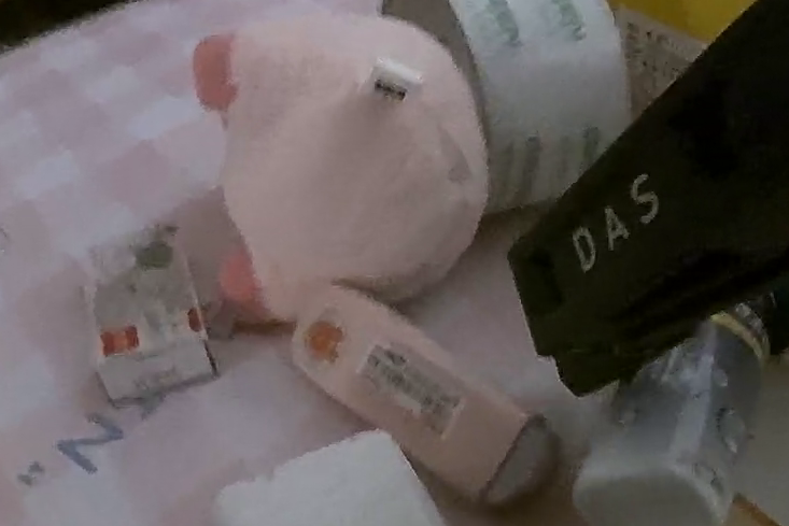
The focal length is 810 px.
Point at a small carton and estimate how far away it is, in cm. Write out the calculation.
Position in the image: (144, 315)
Endpoints: (97, 328), (198, 301)
Span in the image = sqrt((198 - 97)^2 + (328 - 301)^2) = 105 px
Actual span ≈ 2.9 cm
Depth = focal length * actual span / span in the image = 810 * 2.9 / 105 = 22.4 cm
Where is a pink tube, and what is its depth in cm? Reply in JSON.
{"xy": [419, 391], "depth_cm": 18.2}
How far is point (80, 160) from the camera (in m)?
0.307
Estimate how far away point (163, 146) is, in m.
0.305
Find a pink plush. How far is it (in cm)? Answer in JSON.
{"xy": [349, 160], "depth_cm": 18.1}
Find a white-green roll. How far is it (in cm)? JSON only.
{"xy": [532, 73], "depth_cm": 19.5}
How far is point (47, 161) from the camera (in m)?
0.310
